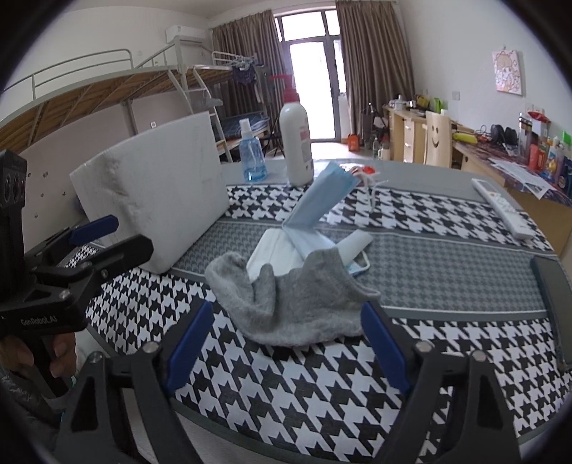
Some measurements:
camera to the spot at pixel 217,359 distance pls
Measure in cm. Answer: 14.9 cm
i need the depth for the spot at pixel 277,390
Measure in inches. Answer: 5.0 in
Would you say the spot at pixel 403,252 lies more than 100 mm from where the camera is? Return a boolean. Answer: true
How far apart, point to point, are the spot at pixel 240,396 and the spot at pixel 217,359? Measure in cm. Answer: 3.7 cm
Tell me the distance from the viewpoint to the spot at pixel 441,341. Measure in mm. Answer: 128 mm
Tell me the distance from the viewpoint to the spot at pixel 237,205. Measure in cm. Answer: 35.4 cm
